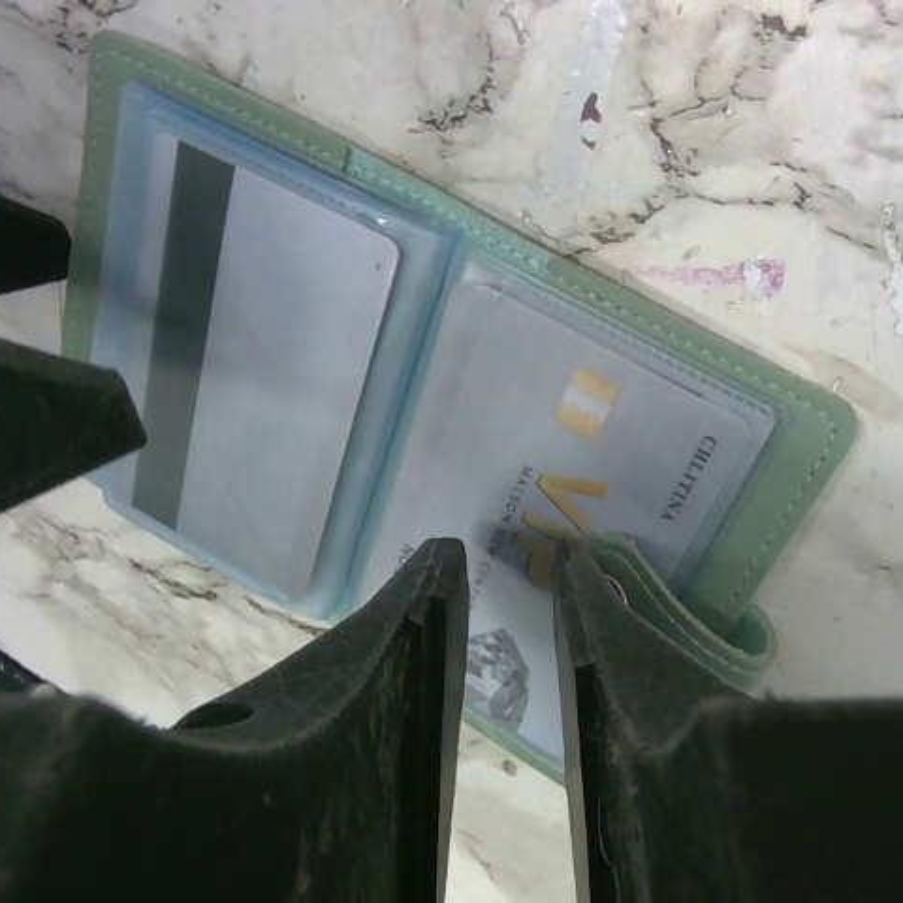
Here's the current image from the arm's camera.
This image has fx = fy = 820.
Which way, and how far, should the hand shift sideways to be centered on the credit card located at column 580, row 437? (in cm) right by 1.3
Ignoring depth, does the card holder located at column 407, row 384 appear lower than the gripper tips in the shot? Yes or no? No.
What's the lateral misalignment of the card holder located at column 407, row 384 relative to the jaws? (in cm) left by 2.0
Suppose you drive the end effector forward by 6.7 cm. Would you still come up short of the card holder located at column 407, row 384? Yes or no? No.
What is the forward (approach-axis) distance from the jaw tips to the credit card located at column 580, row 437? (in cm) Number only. 1.6
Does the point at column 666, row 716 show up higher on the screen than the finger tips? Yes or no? No.
